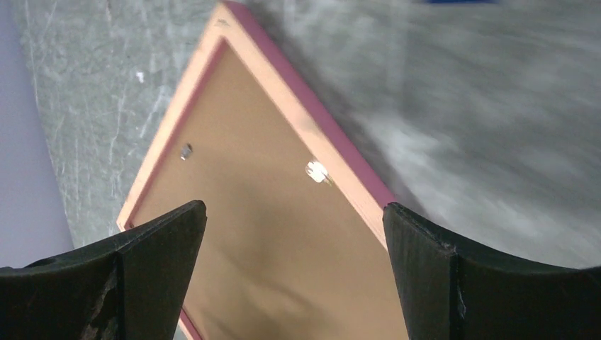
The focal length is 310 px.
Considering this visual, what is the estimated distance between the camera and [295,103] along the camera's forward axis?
185 mm

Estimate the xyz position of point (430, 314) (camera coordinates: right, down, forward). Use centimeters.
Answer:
(3.8, 4.5, 9.3)

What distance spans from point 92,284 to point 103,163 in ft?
1.373

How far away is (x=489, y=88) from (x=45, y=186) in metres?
0.708

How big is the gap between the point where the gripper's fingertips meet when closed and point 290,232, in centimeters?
9.5

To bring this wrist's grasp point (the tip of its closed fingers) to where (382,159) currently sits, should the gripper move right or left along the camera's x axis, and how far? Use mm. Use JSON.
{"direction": "right", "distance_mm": 52}

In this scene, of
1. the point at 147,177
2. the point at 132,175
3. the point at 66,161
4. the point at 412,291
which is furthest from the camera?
the point at 66,161

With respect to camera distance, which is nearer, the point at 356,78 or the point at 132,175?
the point at 356,78

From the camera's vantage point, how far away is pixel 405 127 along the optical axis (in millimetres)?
173

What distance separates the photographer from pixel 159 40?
27.2cm

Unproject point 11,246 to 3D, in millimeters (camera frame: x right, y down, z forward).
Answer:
(-531, 140, 549)

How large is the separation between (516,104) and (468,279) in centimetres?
10.7

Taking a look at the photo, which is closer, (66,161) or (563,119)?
(563,119)

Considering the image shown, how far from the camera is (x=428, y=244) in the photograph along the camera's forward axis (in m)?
0.094

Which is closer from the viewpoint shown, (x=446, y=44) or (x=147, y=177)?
(x=446, y=44)

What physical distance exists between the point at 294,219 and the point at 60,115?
1.445 feet

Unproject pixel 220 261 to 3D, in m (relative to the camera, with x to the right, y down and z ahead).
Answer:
(-0.085, 0.092, 0.307)

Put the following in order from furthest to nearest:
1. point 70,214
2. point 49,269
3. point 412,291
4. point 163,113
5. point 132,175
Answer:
point 70,214 → point 132,175 → point 163,113 → point 412,291 → point 49,269

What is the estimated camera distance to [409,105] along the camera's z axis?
168mm

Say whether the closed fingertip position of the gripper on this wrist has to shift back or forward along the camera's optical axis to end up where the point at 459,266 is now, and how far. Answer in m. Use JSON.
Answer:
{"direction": "back", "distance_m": 0.074}

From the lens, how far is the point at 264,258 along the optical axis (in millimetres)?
266

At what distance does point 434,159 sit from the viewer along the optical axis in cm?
16.9

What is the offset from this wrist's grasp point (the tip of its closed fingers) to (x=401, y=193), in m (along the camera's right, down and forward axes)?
(0.063, -0.004, 0.037)

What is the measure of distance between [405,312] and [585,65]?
12.3 cm

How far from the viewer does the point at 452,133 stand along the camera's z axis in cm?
16.0

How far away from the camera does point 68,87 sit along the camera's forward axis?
41.2cm

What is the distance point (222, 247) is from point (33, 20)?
0.411 metres
